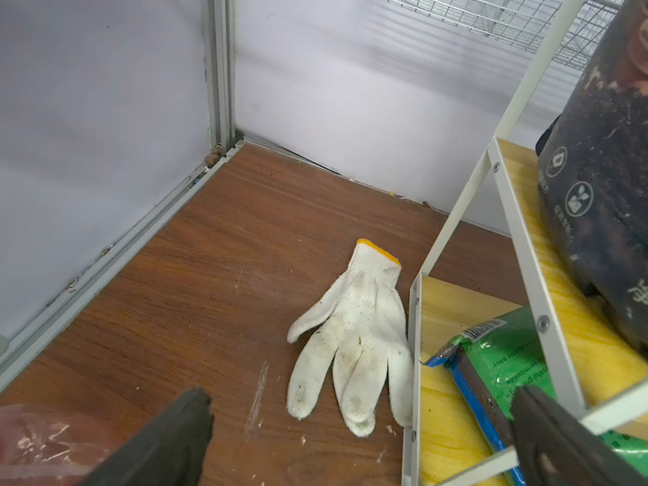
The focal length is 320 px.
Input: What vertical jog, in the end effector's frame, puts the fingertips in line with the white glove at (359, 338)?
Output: 14.7 centimetres down.
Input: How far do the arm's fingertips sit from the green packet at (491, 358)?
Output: 18.9 centimetres.
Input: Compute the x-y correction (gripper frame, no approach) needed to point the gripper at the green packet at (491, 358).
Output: 10.5 centimetres to the right / 11.0 centimetres down.
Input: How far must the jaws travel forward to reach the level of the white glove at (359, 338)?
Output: 16.9 centimetres.
